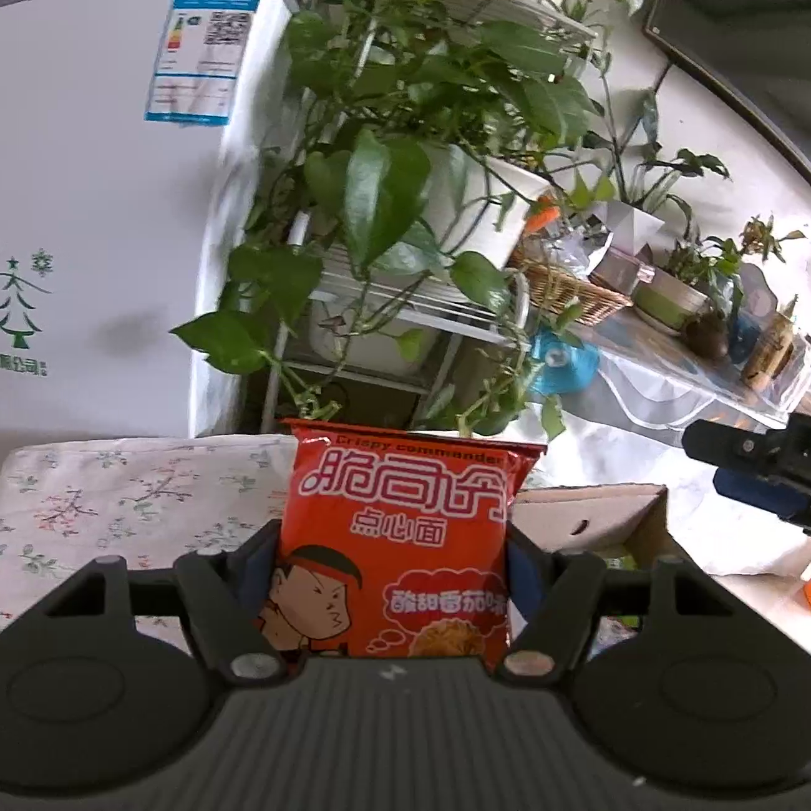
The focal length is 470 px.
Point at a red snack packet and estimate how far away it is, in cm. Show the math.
Pixel: (398, 536)
Opposite edges: (279, 533), (505, 558)
Span in pixels = sqrt((505 - 279)**2 + (558 - 533)**2) = 227 px
Real span ~ 6.5 cm
Distance = focal length * real span / span in pixels = 470 * 6.5 / 227 = 13.5 cm
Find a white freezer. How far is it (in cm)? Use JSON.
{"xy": [23, 218], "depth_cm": 26.0}
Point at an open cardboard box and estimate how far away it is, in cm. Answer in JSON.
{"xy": [590, 518], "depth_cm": 37.1}
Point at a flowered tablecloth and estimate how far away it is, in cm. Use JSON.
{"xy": [135, 493], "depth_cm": 33.9}
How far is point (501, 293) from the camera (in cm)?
36.2
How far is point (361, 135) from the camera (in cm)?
24.9
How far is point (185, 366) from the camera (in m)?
0.36
